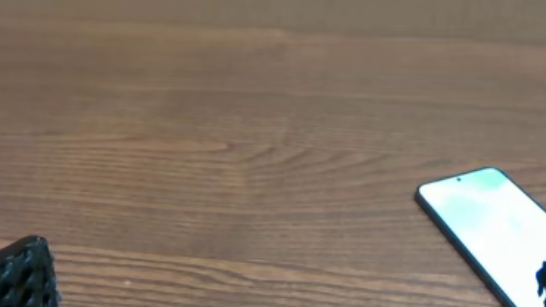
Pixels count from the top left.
lateral move to align with the phone @ <499, 229> (millimetres): 143 right
approach-axis distance from the gripper tips to the phone @ <499, 229> (millimetres): 175
